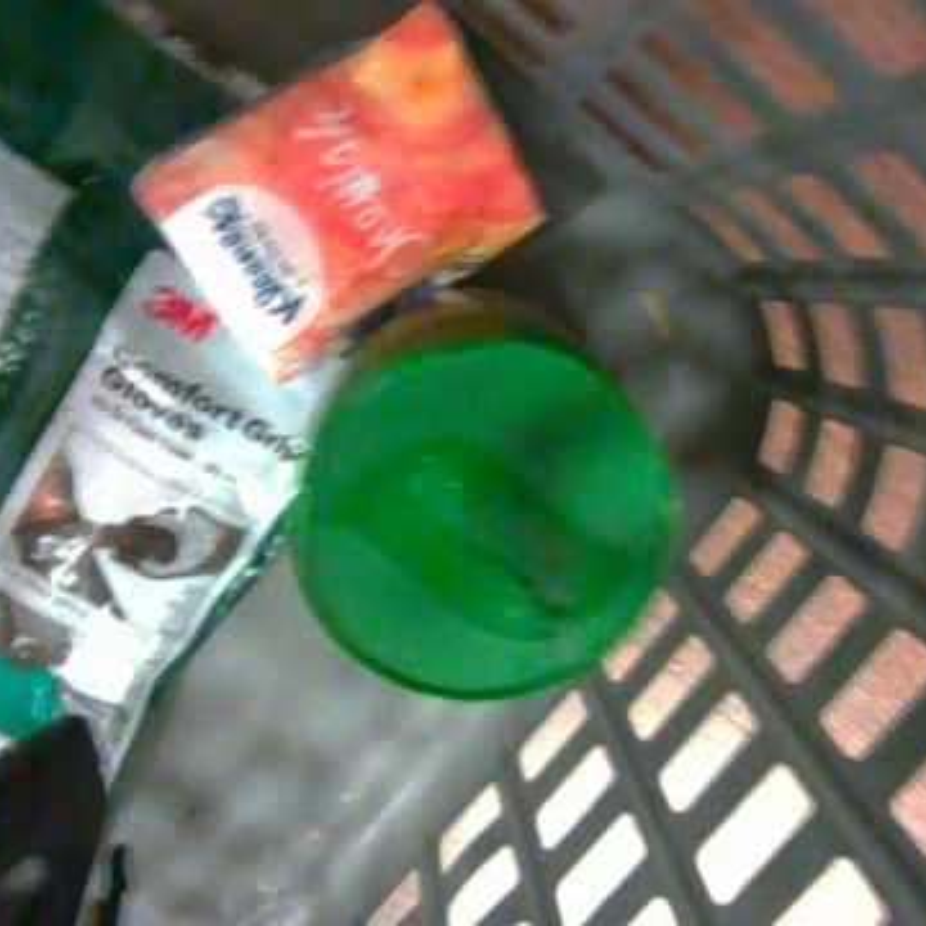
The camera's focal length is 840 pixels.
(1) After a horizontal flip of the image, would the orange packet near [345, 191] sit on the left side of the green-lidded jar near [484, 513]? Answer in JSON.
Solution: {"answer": "no"}
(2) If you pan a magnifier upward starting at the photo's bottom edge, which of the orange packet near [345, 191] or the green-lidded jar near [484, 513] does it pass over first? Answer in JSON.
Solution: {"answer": "the green-lidded jar"}
